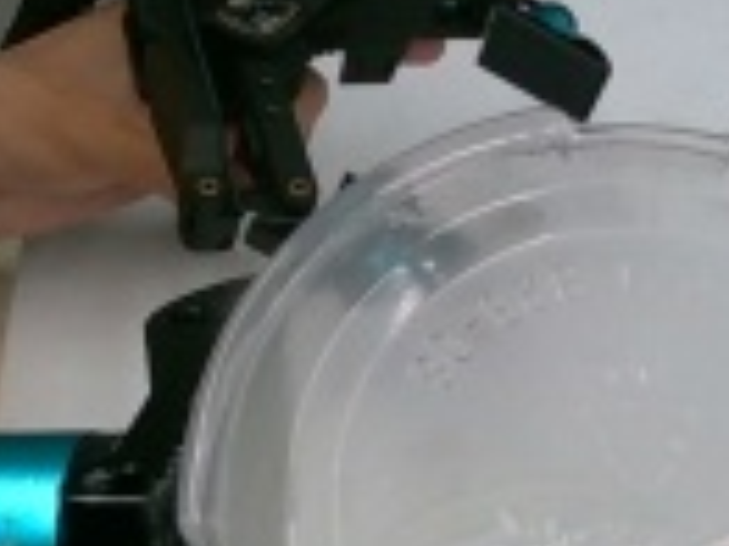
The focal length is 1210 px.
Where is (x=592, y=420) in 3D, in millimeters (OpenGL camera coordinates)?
(17, -11, -89)

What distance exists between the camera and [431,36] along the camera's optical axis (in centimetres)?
37.0

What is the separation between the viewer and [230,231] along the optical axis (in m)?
0.300

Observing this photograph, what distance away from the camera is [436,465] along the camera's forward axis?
8.7 cm

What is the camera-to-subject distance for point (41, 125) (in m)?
0.367

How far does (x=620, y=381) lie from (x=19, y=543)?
0.045 metres

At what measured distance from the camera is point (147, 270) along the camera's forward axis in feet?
1.350

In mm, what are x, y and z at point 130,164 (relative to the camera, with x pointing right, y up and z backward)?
(-69, 32, -373)

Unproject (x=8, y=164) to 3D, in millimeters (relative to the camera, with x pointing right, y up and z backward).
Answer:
(-106, 32, -374)

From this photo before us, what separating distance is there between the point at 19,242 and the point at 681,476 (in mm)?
380

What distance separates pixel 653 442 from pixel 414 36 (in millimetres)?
293

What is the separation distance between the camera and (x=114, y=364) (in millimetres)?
378

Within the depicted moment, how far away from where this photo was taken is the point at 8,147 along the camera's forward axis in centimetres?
37.1

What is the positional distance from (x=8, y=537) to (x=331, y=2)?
0.283 metres

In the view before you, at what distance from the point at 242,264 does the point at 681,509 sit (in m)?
0.329

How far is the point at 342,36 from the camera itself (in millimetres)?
356

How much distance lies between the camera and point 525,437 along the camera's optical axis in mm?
88
